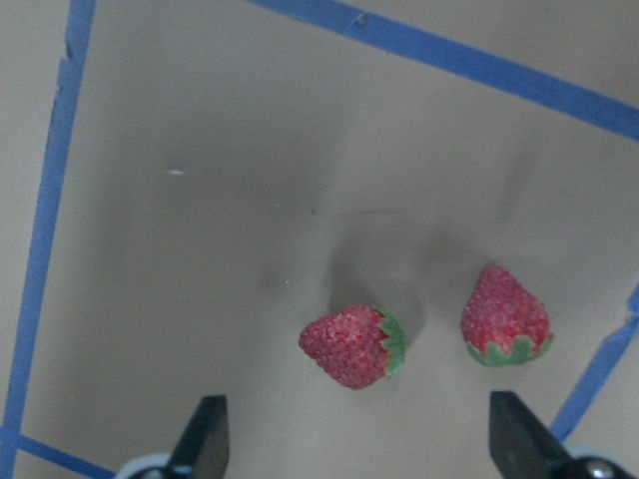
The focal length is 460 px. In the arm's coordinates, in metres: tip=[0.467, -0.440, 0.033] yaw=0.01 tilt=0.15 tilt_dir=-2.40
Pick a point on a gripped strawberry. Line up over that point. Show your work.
Gripped strawberry: pixel (355, 343)
Where the gripper would land: (357, 392)
Error right in the image ≈ -0.001 m
Error up in the image ≈ 0.019 m
Image right, in the arm's axes = (cos(yaw), sin(yaw)) = (cos(0.01), sin(0.01)) = (1.000, 0.010)
Image up, in the arm's axes = (-sin(yaw), cos(yaw)) = (-0.010, 1.000)
Move = error right × image right + error up × image up = -0.001 × (1.000, 0.010) + 0.019 × (-0.010, 1.000) = (-0.001, 0.019) m
Target = tip + move = (0.467, -0.440) + (-0.001, 0.019) = (0.466, -0.421) m
Distance to move = √((-0.001)² + 0.019²) = 0.019 m
Already lined up (within 0.02 m)? 0.019 < 0.02, so yes
